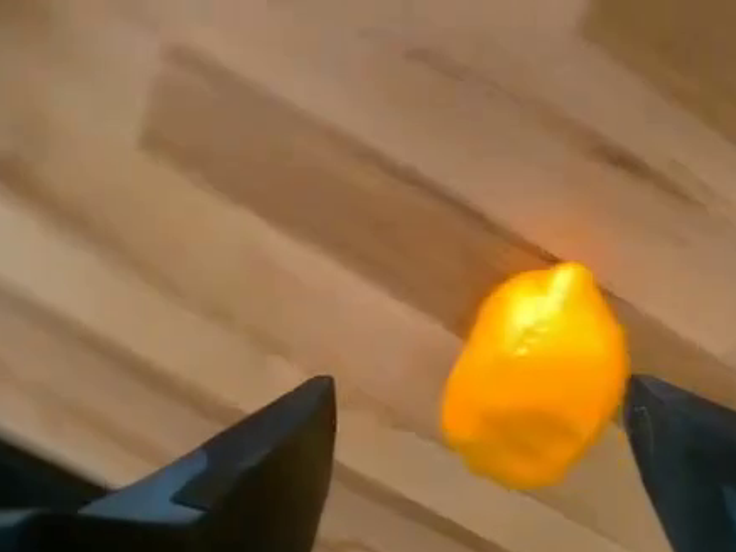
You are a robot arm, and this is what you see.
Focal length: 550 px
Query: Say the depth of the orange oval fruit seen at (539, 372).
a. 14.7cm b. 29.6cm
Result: a. 14.7cm
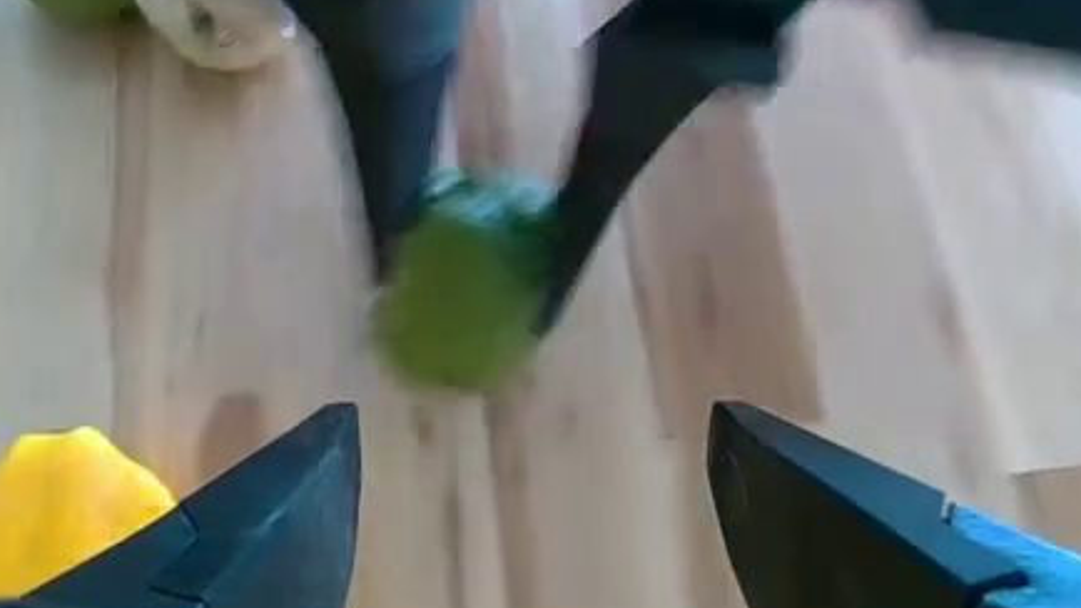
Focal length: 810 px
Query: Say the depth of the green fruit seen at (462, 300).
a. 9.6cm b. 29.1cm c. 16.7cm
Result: c. 16.7cm
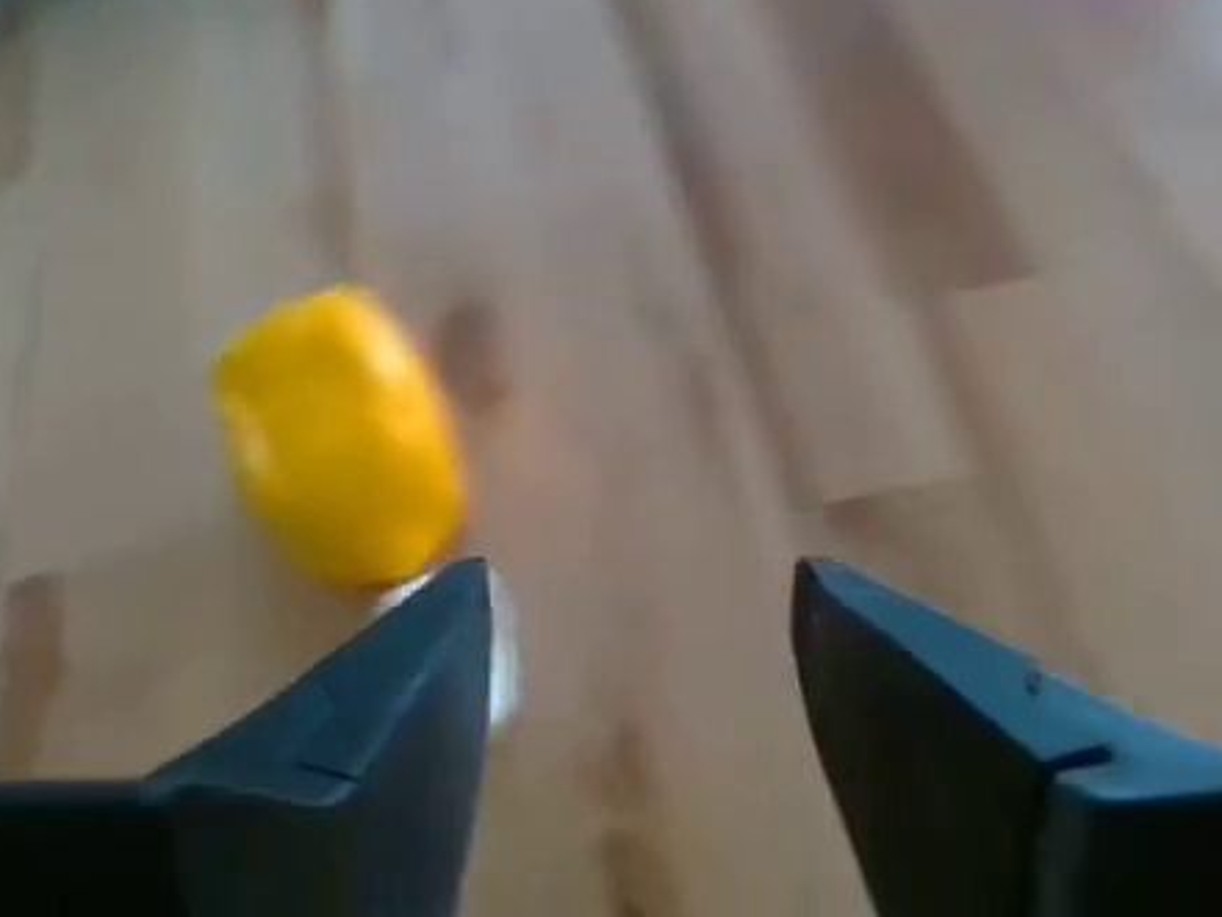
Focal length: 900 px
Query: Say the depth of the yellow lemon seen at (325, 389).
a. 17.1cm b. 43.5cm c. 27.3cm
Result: a. 17.1cm
